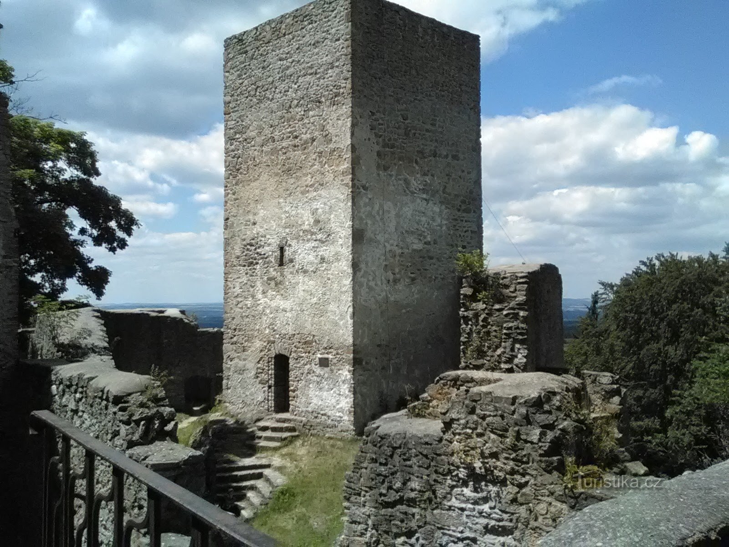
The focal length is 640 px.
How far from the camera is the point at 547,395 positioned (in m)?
6.95

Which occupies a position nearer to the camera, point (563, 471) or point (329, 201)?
point (563, 471)

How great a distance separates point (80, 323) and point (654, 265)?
21.7 m

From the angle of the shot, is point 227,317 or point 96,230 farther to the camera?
point 96,230

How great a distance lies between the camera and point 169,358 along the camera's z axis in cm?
1677

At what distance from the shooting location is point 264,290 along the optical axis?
543 inches

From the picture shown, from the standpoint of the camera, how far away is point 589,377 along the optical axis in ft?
35.4

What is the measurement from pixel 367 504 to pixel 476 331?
4000 mm

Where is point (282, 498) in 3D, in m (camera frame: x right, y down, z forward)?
(-1.37, 3.76, 10.72)

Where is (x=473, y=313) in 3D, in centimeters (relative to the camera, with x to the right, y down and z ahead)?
(195, 72, 1148)

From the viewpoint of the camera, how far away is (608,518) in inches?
123

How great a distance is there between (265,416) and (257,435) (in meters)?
0.60

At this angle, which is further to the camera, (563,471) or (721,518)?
(563,471)

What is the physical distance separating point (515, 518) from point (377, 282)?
6.12 meters

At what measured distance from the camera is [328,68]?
1258 cm

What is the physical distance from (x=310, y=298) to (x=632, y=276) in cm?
1724

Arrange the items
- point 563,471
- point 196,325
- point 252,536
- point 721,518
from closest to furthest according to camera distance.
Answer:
point 252,536
point 721,518
point 563,471
point 196,325

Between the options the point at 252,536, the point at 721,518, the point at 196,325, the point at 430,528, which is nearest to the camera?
the point at 252,536

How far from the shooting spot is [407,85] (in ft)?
43.4

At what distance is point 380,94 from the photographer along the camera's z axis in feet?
41.7

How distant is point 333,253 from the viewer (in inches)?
484

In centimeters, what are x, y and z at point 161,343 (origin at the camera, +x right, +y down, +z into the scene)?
(-526, 182, 1662)

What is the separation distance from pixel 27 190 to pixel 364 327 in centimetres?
960
